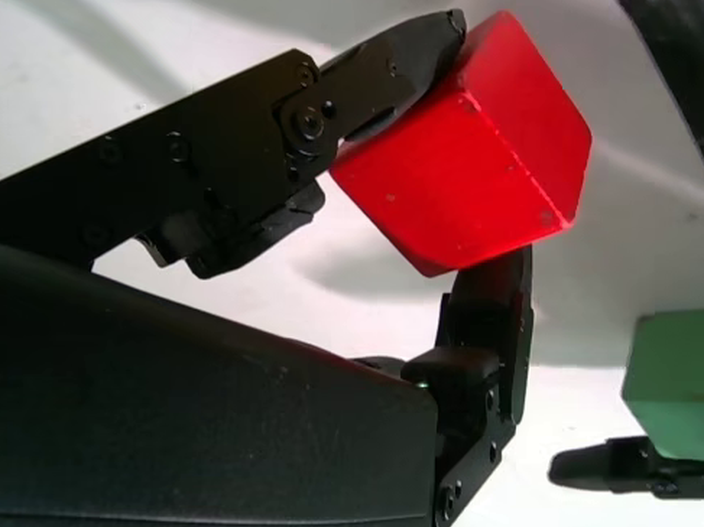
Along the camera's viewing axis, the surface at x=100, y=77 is 30.6 cm out.
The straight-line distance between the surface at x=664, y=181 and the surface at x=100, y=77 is 27.7 cm.
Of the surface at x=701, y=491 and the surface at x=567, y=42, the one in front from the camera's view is the surface at x=567, y=42.
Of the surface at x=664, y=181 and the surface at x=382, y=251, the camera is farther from the surface at x=382, y=251.
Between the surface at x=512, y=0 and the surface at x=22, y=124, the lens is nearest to the surface at x=512, y=0.
